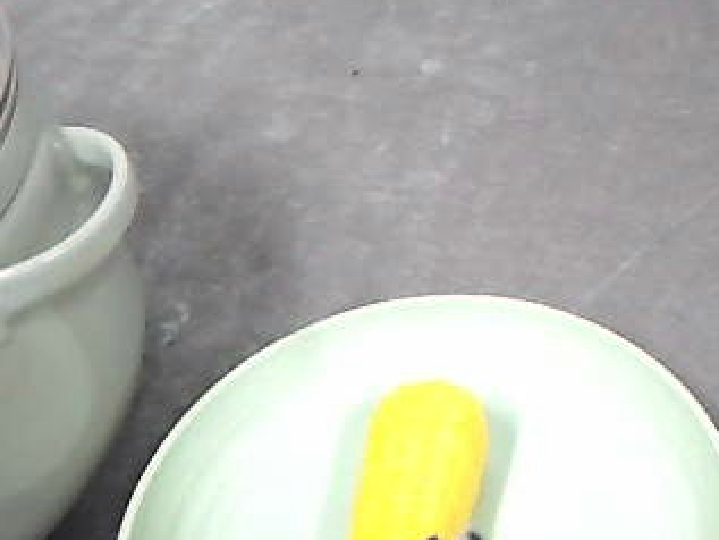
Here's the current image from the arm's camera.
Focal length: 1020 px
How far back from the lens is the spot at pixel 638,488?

About 336 millimeters from the camera.

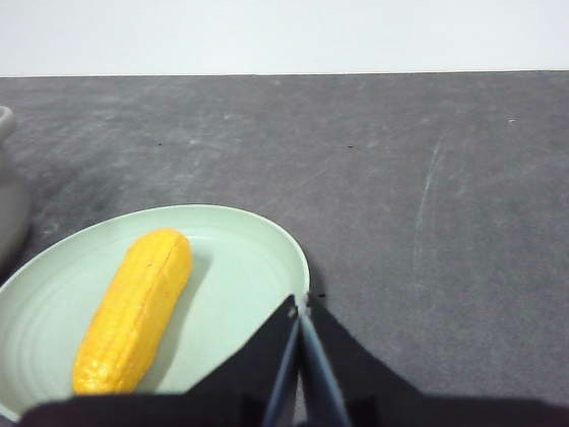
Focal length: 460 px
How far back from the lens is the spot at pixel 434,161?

About 474 millimeters from the camera.

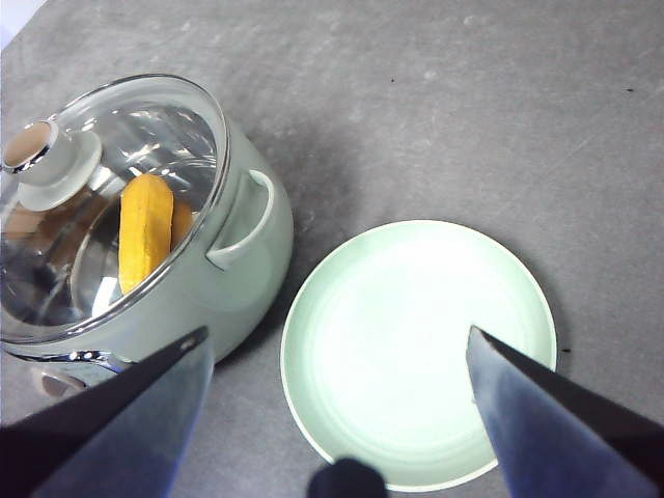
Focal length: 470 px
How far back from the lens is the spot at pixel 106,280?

About 431 millimeters from the camera.

